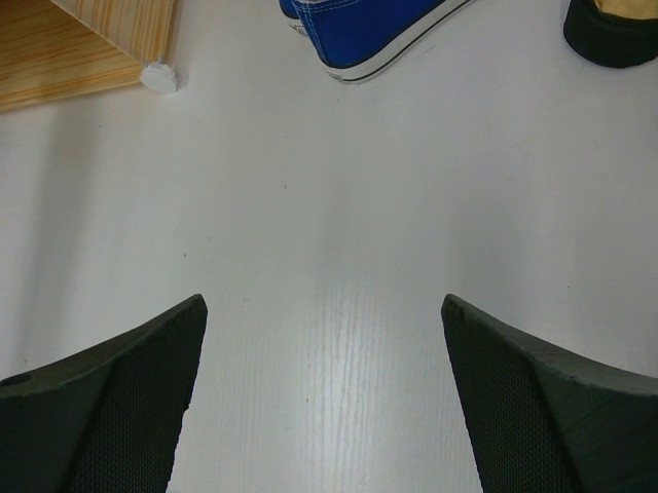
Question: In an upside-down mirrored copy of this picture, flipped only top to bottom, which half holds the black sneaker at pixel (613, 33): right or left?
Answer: Right

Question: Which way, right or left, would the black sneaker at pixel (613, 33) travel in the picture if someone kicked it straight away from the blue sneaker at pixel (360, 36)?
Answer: Right

